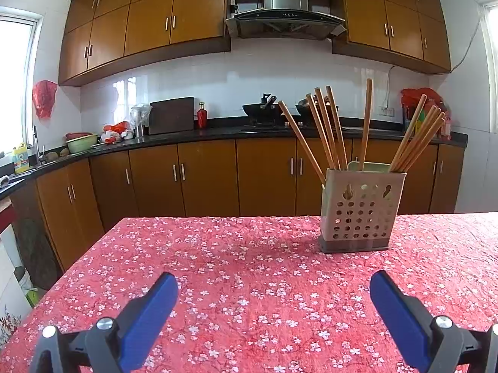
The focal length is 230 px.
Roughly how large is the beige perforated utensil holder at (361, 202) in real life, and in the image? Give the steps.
True span ≈ 15.2 cm
Edges: (359, 251), (365, 162)
Span in the image = sqrt((365 - 359)^2 + (251 - 162)^2) = 89 px
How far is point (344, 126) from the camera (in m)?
1.908
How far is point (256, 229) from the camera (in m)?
0.462
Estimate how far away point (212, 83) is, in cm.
171.6
